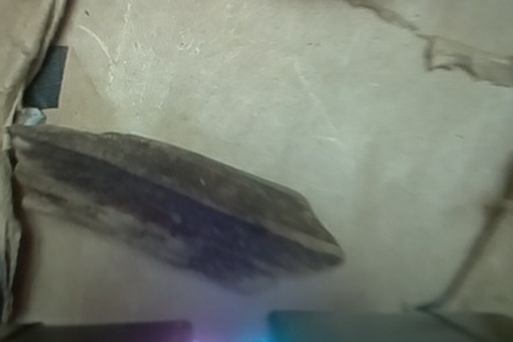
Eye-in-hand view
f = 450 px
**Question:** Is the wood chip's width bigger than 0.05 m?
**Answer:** No

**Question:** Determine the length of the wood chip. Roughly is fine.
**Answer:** 0.07 m

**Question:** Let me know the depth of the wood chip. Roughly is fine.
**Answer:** 0.09 m

